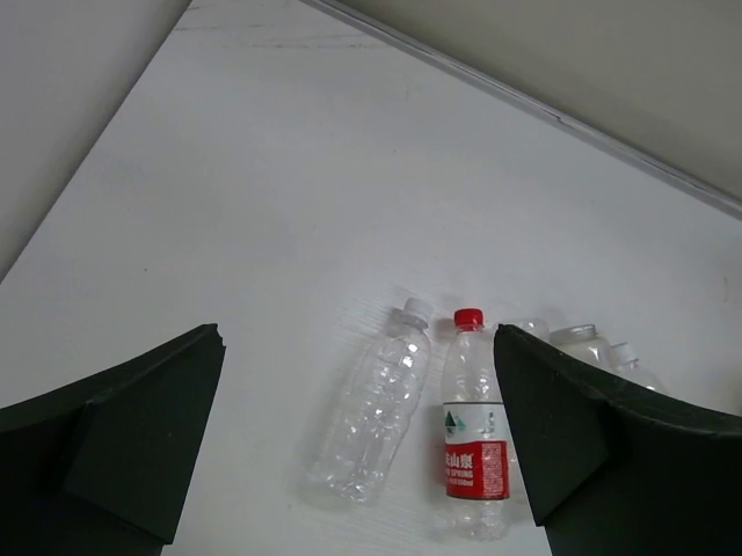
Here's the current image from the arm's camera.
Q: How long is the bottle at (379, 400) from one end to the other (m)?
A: 0.215
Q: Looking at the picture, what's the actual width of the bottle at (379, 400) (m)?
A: 0.074
